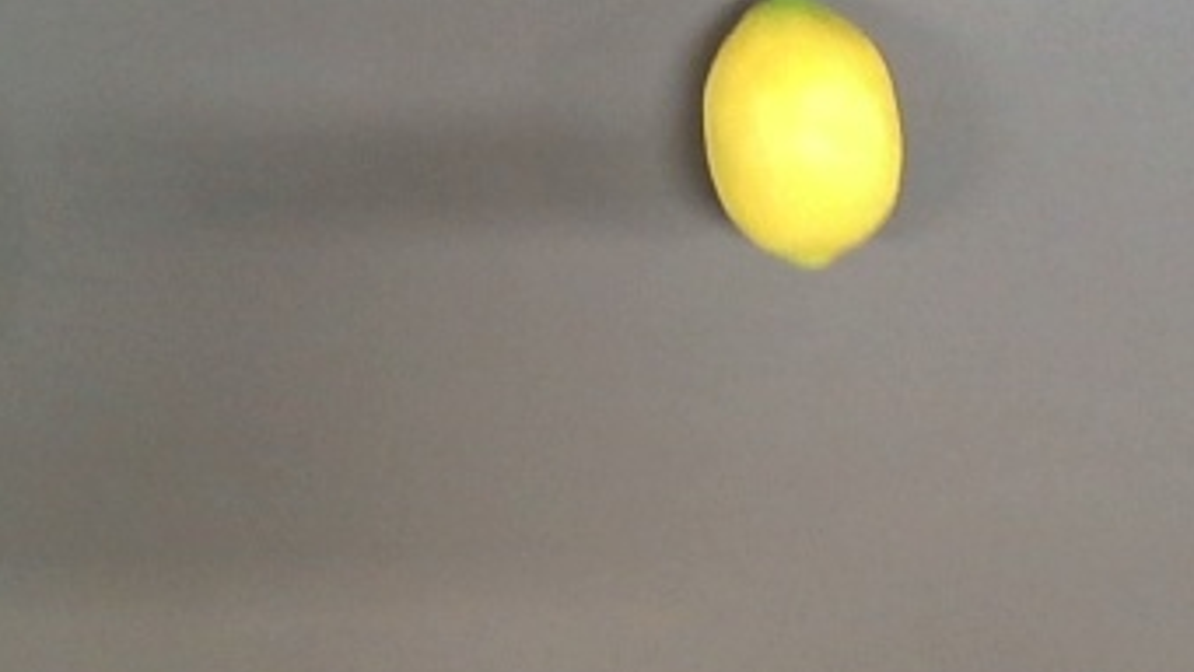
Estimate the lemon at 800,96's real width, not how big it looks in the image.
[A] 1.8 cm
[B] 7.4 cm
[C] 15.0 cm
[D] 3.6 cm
[B]

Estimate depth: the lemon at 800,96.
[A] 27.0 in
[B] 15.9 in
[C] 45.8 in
[B]

